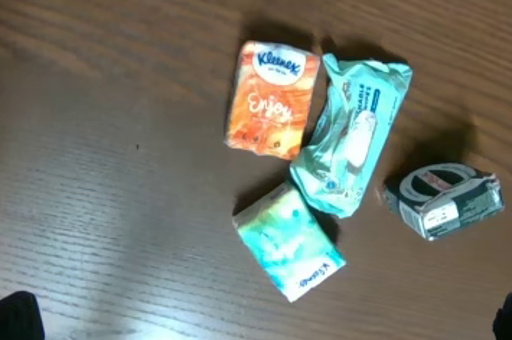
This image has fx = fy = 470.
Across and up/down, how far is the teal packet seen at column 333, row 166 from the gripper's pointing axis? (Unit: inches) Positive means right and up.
[1.9, -3.1]
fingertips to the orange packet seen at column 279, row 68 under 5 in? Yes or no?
no
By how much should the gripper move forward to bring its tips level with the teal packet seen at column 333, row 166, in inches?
8.7
